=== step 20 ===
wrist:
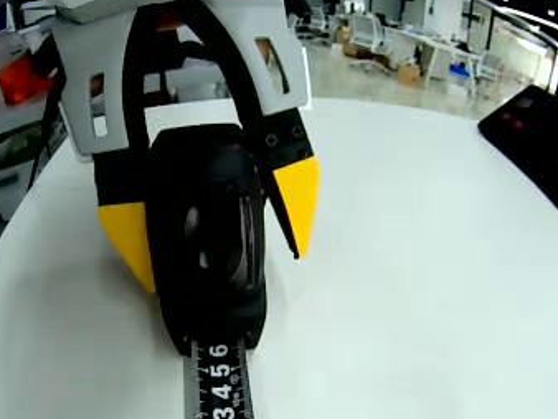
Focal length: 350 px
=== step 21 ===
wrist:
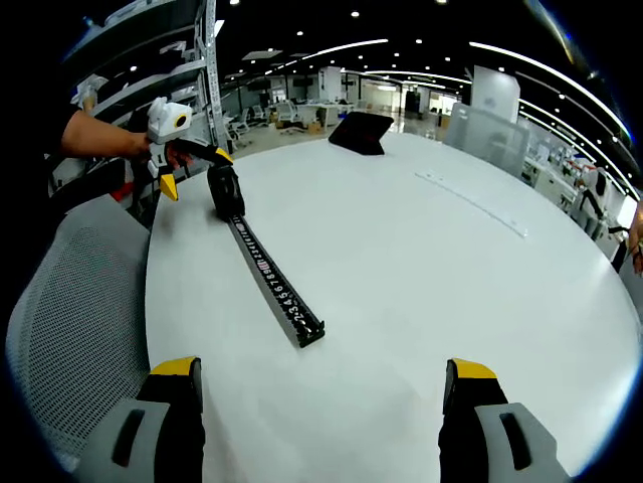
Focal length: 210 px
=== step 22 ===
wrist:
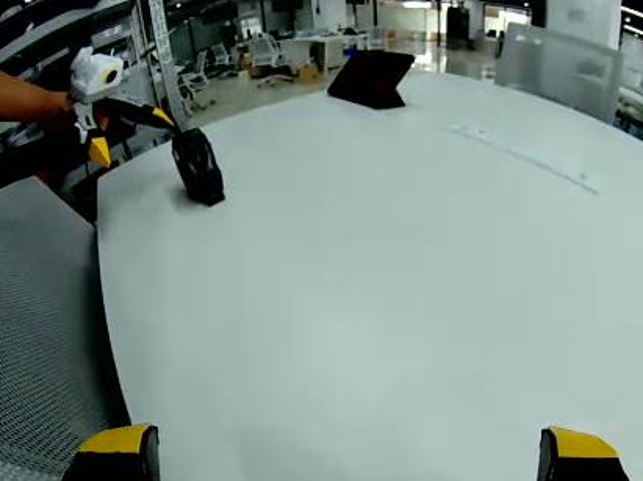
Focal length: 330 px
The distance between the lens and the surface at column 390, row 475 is 149 mm.
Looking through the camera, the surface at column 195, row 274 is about 302 mm away.
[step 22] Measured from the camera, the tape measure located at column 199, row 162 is 393 mm away.
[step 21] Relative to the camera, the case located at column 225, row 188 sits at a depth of 298 mm.
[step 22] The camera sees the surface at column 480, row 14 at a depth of 4230 mm.
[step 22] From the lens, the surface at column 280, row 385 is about 205 mm away.
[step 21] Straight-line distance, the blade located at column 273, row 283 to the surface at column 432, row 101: 6411 mm.
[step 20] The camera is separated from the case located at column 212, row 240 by 124 mm.
